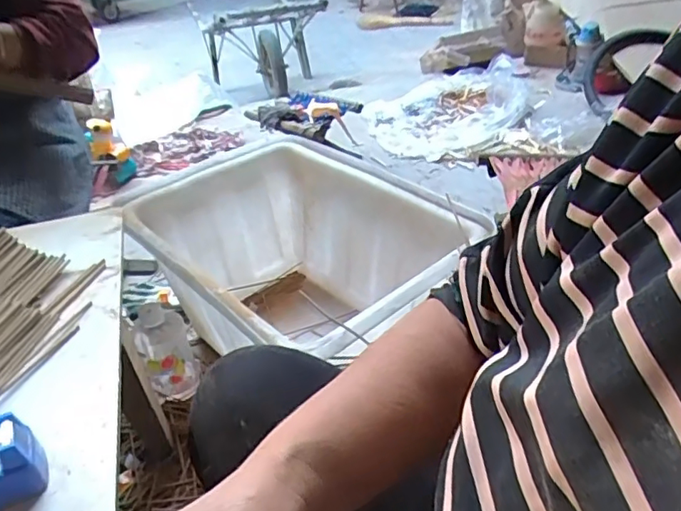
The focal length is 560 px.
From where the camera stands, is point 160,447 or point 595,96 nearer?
point 160,447

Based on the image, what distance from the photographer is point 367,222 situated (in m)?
1.09

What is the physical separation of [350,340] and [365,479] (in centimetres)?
43.2

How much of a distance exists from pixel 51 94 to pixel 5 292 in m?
0.52

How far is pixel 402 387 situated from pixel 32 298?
0.46m

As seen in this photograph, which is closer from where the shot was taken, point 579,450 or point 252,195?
point 579,450

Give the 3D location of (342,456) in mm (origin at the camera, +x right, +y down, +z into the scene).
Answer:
(1, 97, 269)

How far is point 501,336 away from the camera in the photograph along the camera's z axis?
31.0cm

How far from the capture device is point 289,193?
1207 millimetres

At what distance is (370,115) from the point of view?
74.55 inches

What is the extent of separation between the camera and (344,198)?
3.656 ft

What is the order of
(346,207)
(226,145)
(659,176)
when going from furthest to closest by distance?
1. (226,145)
2. (346,207)
3. (659,176)

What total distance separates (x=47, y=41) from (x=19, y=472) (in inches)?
29.26

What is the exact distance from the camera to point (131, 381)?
793 millimetres

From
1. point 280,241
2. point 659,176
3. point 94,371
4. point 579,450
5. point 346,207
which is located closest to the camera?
point 579,450

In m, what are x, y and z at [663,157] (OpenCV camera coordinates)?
(0.117, -0.035, 0.202)

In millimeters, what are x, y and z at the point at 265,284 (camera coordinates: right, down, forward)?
(-164, 63, 1222)

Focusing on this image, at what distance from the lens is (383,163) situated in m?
1.78

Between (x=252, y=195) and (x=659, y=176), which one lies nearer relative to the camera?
(x=659, y=176)

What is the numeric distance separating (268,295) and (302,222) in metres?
0.18

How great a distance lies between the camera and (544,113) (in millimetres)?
1914

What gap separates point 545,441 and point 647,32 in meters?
2.45

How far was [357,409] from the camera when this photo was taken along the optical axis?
287 mm
